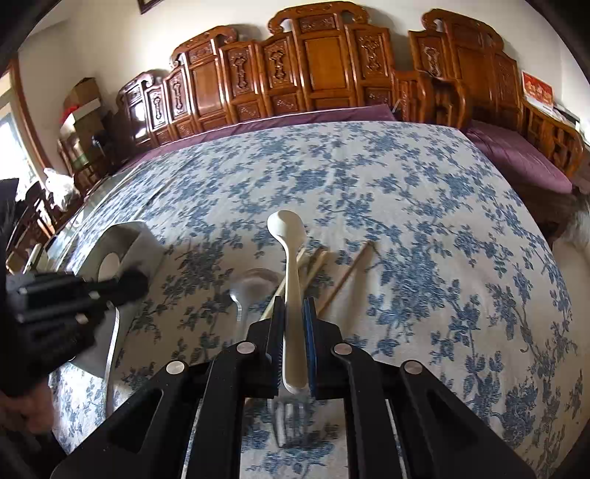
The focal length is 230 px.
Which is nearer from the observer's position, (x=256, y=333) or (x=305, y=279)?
(x=256, y=333)

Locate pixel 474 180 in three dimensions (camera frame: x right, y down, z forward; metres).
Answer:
(0.282, -0.107, 0.261)

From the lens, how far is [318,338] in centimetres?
8.7

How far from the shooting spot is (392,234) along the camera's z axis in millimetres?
223

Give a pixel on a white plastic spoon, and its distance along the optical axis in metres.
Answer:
(291, 258), 0.150 metres

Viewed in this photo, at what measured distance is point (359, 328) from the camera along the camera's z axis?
0.547 ft

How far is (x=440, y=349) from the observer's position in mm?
136

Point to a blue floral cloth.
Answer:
(406, 192)

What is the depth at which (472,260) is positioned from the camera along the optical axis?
17.9 centimetres

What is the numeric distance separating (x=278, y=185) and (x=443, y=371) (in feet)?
1.009

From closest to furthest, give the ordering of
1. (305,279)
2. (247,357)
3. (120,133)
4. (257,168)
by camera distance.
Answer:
(247,357)
(305,279)
(257,168)
(120,133)

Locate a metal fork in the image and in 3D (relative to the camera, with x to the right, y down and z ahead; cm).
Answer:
(291, 420), at (-0.1, 12.1, 12.7)

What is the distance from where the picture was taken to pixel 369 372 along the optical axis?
64mm

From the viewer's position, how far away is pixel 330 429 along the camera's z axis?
0.118 meters

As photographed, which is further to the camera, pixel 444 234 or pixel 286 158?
pixel 286 158

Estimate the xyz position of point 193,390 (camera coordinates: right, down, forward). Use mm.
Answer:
(-35, 50, 63)

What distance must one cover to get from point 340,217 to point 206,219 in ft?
0.612

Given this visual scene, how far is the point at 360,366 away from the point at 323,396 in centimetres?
1.6

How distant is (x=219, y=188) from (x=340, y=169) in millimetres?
202

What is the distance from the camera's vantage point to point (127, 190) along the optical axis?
1.716ft
